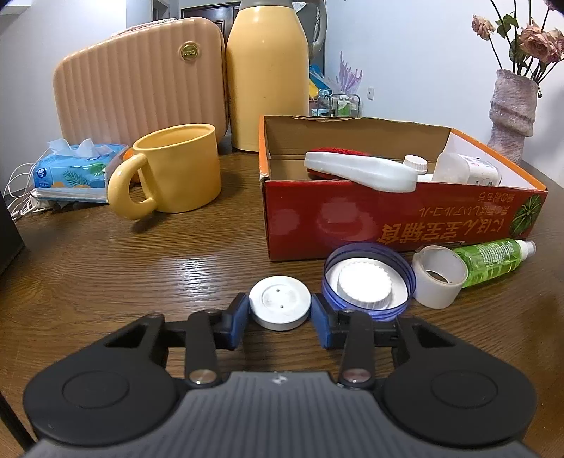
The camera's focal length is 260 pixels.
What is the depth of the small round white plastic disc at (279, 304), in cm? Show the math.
Actual span ≈ 3.6 cm
Endpoints: (279, 275), (279, 331)
Span in the image = 331 − 275 = 56 px
Depth = focal length × actual span / span in the image = 260 × 3.6 / 56 = 16.7 cm
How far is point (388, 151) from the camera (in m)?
0.38
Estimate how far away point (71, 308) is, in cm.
16.1
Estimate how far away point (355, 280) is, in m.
0.17
